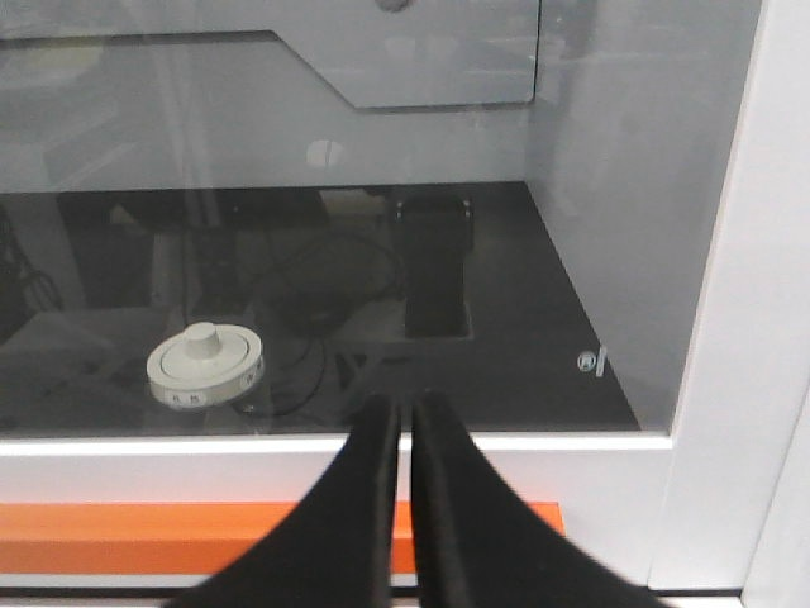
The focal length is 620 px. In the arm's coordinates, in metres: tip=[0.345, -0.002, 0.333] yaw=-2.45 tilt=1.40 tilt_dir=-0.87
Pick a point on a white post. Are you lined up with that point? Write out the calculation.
White post: at (746, 316)
Where the gripper would land, going straight down: below the image
Gap right in the image: about 0.140 m
Gap up in the image: about 0.130 m
Image right, in the arm's axes = (cos(yaw), sin(yaw)) = (cos(-2.45), sin(-2.45)) = (-0.770, -0.638)
Image up, in the arm's axes = (-sin(yaw), cos(yaw)) = (0.638, -0.770)
Move = gap right * image right + gap up * image up = 0.140 * (-0.770, -0.638) + 0.130 * (0.638, -0.770) = (-0.025, -0.189) m
New position = tip + move = (0.345, -0.002) + (-0.025, -0.189) = (0.320, -0.191) m
Distance to move = sqrt((-0.025)^2 + (-0.189)^2) = 0.191 m
Lined up (within 0.02 m)? 0.191 >= 0.02, so no
